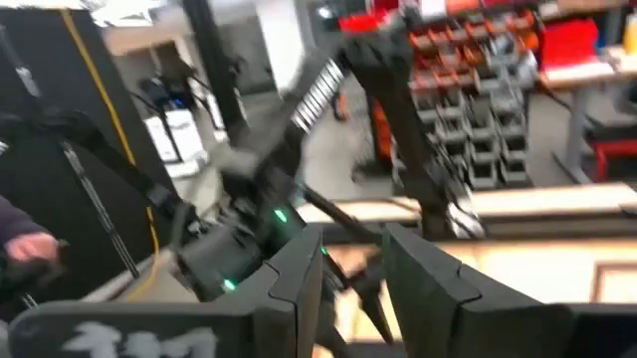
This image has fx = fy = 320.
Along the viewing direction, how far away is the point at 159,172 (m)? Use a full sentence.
The distance from the camera to the point at 159,172 comes out to 2.41 m.
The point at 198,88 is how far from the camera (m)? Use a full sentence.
The estimated depth of the point at 198,88 from the camera is 4.41 m.
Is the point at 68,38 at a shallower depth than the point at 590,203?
No.
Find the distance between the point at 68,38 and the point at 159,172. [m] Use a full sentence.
The point at 68,38 and the point at 159,172 sit about 0.99 m from each other.
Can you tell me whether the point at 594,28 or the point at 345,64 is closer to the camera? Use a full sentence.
When the point at 594,28 and the point at 345,64 are compared by distance to the camera, the closer is the point at 345,64.
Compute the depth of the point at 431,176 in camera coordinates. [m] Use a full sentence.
From the lens, the point at 431,176 is about 0.54 m away.
